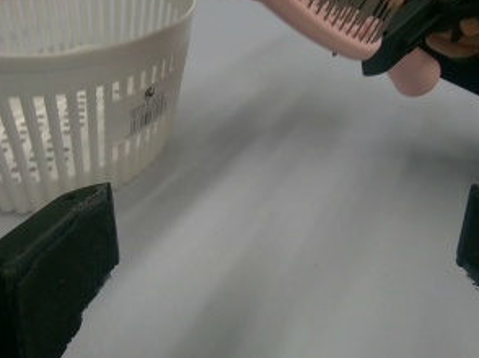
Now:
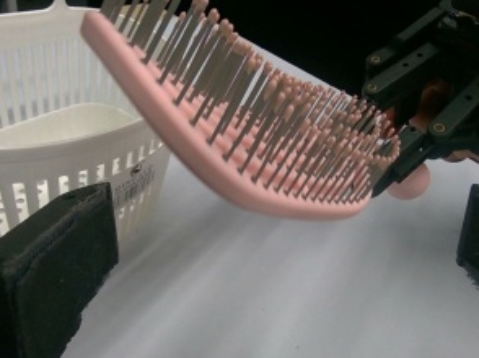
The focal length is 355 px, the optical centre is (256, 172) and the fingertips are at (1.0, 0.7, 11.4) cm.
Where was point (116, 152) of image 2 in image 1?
[130, 69]
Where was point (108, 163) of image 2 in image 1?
[123, 81]
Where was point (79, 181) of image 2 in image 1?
[96, 97]
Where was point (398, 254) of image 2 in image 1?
[401, 174]
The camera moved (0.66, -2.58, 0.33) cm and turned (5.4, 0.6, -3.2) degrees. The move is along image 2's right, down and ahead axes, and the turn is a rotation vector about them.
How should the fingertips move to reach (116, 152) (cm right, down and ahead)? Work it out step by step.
Same point in image 1: (130, 69)
Lens distortion: small
With the camera's turn undone = (130, 69) rotated by (-5.4, -0.6, 3.2) degrees = (134, 97)
Shift in y = 97 - 152 = -55 px
Pixels from centre = 97 - 172 = -75 px
Depth = (focal length * move down - pixels from centre * move ahead) / shift = (355 * (-2.58) - (-75) * 0.33) / (-55) = (-915.9 - (-24.75)) / (-55) = -891.15 / (-55) = 16.2 cm
Right of the camera = (x - centre x) * depth / focal length = (116 - 256) * 16.2 / 355 = -6.4 cm
Down from the camera = (y - centre y) * depth / focal length = (152 - 172) * 16.2 / 355 = -0.9 cm
Offset = (right, down, depth) - fingertips = (-6.4, -0.9, 16.2) - (1.0, 0.7, 11.4) = (-7.4, -1.6, 4.8) cm
Between the fingers? no
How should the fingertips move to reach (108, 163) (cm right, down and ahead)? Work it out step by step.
Same point in image 1: (123, 81)
Lens distortion: small
With the camera's turn undone = (123, 81) rotated by (-5.4, -0.6, 3.2) degrees = (126, 108)
Shift in y = 108 - 163 = -55 px
Pixels from centre = 108 - 172 = -64 px
Depth = (focal length * move down - pixels from centre * move ahead) / shift = (355 * (-2.58) - (-64) * 0.33) / (-55) = (-915.9 - (-21.12)) / (-55) = -894.78 / (-55) = 16.3 cm
Right of the camera = (x - centre x) * depth / focal length = (108 - 256) * 16.3 / 355 = -6.8 cm
Down from the camera = (y - centre y) * depth / focal length = (163 - 172) * 16.3 / 355 = -0.4 cm
Offset = (right, down, depth) - fingertips = (-6.8, -0.4, 16.3) - (1.0, 0.7, 11.4) = (-7.8, -1.1, 4.9) cm
Between the fingers? no
